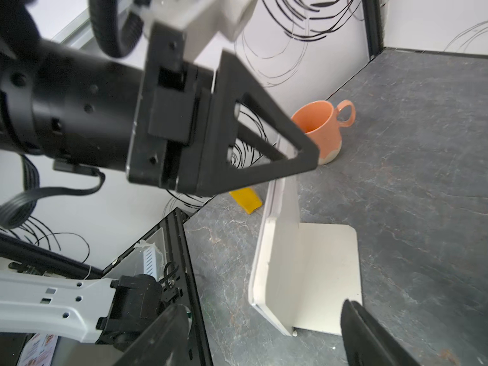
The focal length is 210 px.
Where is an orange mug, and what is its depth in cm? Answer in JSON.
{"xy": [315, 117], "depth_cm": 44.9}
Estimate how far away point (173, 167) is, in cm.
10.8
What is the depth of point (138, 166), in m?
0.09
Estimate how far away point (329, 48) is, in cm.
58.6
